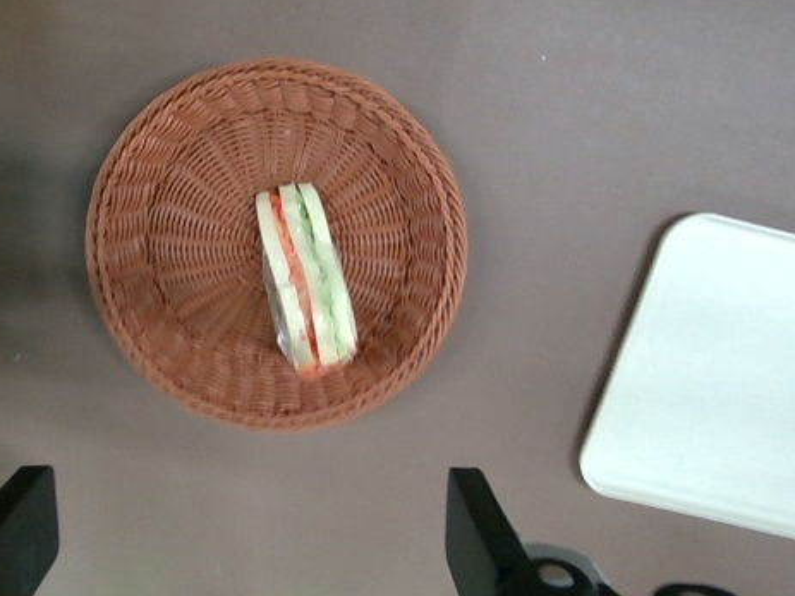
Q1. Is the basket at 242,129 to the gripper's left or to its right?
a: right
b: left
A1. b

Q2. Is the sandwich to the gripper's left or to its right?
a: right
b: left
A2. a

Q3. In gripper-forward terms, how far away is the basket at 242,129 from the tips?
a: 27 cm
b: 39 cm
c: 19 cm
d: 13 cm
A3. b

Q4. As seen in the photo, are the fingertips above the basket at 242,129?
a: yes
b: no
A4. b

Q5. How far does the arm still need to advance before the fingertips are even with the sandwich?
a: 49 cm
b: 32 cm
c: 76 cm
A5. b

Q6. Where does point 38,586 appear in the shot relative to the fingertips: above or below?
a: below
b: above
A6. a

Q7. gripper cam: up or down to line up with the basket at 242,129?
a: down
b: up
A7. b

